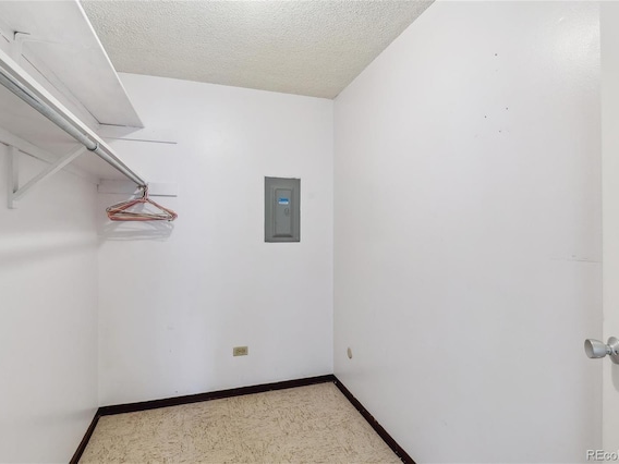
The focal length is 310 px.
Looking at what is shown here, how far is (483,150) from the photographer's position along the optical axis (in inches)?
52.5

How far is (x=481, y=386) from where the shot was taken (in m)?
1.34

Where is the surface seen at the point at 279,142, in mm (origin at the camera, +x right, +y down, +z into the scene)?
(-264, -792, 2710)

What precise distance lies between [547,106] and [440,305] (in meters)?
0.97

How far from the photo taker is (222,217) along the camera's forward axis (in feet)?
8.43

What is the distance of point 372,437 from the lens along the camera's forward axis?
2.06m

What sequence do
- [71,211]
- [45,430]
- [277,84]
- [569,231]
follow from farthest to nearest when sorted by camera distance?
[277,84] > [71,211] > [45,430] > [569,231]

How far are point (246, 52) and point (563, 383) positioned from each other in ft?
7.80

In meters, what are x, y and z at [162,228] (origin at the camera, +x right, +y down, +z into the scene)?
(-1.15, -0.03, 2.42)

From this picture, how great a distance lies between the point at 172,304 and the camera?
8.04 feet

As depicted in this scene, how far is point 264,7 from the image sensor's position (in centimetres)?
163

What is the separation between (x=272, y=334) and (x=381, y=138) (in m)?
1.84

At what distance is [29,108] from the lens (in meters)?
0.92

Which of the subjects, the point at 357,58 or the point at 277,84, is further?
the point at 277,84

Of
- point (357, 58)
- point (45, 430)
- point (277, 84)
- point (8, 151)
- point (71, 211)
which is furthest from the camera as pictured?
point (277, 84)

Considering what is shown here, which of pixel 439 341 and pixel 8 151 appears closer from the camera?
pixel 8 151

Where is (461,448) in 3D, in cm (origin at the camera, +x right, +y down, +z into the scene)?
(71, 101, 144)

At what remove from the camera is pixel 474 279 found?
138 cm

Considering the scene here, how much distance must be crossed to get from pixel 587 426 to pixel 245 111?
107 inches

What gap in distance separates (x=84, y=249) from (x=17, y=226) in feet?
2.69

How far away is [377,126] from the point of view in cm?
214

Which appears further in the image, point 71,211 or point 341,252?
point 341,252

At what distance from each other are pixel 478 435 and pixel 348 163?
195 cm
